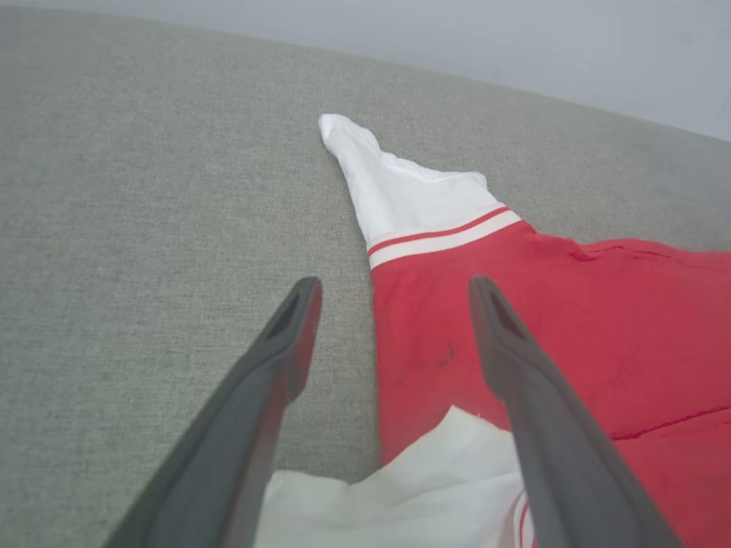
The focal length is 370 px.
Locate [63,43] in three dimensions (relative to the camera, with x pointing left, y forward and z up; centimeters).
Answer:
(24.5, 31.1, 18.8)

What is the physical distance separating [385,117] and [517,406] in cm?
29.6

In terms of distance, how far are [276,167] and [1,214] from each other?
151 mm

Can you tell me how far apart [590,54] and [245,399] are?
0.700 m

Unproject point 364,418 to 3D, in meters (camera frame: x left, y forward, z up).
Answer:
(0.000, 0.191, -0.072)

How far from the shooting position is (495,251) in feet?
0.774

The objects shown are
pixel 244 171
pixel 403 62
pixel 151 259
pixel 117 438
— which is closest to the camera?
pixel 117 438

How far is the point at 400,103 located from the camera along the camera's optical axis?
0.336 metres

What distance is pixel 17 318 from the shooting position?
18.8 cm

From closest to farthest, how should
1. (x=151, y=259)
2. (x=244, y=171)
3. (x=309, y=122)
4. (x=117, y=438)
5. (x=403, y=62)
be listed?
1. (x=117, y=438)
2. (x=151, y=259)
3. (x=244, y=171)
4. (x=309, y=122)
5. (x=403, y=62)

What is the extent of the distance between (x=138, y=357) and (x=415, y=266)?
0.478ft

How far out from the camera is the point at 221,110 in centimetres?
28.8

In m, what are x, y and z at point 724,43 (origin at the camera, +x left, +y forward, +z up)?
(-0.578, 0.508, 0.374)

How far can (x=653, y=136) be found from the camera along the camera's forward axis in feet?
1.333

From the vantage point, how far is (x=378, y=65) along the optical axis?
1.241ft

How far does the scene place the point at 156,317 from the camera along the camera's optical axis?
0.198 m

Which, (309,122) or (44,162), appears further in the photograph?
(309,122)

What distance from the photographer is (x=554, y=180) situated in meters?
0.312

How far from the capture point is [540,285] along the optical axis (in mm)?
240

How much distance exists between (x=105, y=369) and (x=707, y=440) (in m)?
0.332

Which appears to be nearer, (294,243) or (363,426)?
(363,426)

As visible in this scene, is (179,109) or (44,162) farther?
(179,109)

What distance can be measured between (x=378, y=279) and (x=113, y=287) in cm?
13.5
